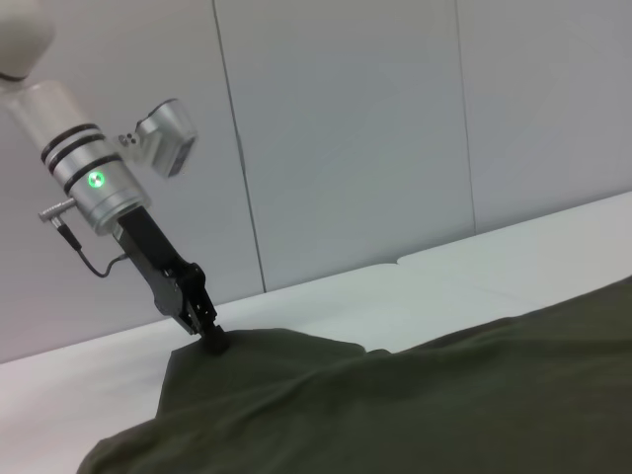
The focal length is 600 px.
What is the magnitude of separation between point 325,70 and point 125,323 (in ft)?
1.540

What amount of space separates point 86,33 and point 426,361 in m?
0.582

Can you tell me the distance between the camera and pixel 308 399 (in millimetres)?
508

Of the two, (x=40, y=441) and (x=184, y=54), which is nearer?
(x=40, y=441)

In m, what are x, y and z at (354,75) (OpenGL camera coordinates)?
(0.050, 0.252, -0.927)

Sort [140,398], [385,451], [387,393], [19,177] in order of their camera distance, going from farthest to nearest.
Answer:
[19,177] > [140,398] > [387,393] > [385,451]

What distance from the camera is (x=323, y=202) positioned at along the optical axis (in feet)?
3.093

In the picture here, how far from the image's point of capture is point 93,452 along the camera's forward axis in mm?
463

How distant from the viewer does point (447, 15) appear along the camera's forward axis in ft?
3.211

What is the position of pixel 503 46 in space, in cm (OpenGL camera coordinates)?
(31.0, 32.9, -103.4)

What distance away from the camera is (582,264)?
0.802 meters

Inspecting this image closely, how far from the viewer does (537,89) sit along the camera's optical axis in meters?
1.080

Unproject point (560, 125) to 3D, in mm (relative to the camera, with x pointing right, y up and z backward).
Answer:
(440, 208, -1115)

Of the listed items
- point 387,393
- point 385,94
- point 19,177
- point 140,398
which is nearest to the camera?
point 387,393

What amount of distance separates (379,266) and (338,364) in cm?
40.4

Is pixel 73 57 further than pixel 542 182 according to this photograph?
No

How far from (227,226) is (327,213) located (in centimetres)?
16.4

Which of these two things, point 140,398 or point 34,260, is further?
point 34,260

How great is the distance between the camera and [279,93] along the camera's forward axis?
2.892ft

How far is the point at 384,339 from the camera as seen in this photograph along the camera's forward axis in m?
0.656

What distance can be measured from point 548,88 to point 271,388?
82.0cm

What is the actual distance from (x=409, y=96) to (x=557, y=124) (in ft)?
1.059

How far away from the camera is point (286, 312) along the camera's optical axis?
803mm
